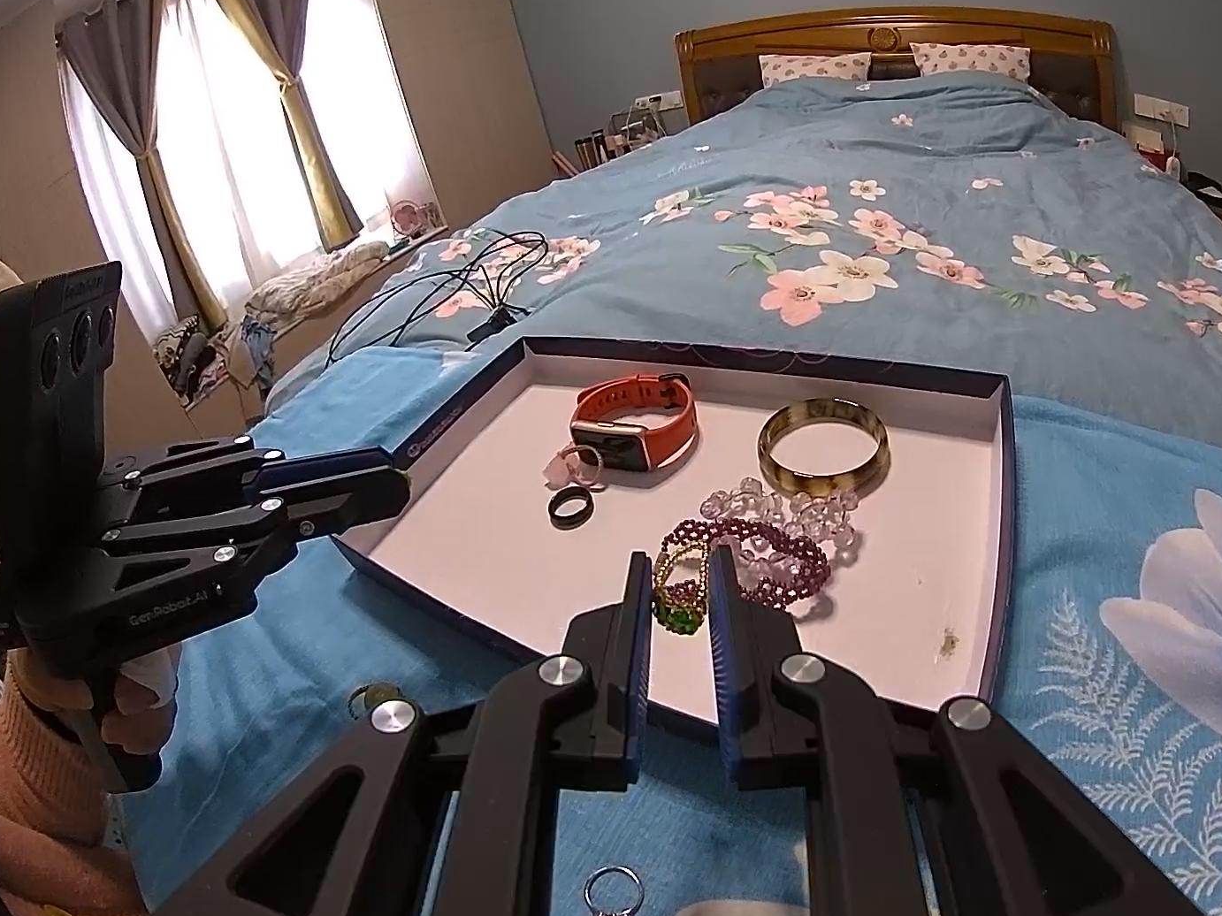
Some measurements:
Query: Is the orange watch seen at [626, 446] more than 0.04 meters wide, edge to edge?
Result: Yep.
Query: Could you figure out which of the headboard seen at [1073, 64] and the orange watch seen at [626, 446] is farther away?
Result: The headboard.
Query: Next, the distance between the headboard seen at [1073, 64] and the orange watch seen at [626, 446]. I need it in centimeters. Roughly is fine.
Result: About 213 centimeters.
